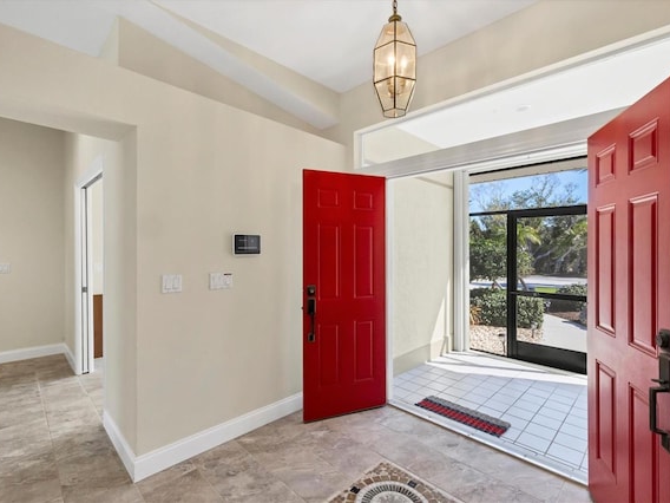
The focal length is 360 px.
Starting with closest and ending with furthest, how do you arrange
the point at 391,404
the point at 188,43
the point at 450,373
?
1. the point at 188,43
2. the point at 391,404
3. the point at 450,373

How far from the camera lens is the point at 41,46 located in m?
1.95

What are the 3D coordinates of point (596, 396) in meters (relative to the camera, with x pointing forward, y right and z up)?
(2.03, 1.49, -0.82)

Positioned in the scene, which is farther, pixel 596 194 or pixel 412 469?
pixel 412 469

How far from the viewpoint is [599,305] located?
1982mm

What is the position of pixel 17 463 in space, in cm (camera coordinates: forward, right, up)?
(252, -217, -145)

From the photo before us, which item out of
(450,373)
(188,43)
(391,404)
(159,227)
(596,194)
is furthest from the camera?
(450,373)

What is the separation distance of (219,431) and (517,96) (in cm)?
327

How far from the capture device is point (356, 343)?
10.8ft

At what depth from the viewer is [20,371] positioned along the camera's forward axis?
4.40 meters

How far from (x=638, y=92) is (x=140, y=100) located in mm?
2991

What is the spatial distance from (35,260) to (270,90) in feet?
13.4

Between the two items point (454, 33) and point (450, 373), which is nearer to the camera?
point (454, 33)

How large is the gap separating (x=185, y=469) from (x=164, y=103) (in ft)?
8.01

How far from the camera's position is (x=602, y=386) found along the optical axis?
1.96 metres

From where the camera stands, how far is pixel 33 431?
2954 millimetres

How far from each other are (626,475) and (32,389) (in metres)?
5.06

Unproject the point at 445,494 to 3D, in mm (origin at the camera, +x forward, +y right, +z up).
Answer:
(2165, 666, -1461)

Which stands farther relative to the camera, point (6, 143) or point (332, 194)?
point (6, 143)

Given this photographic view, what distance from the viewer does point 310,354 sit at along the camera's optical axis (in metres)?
3.09

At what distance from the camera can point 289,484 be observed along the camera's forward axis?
7.45ft

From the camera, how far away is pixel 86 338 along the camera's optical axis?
4.34 metres

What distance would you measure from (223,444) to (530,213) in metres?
4.44
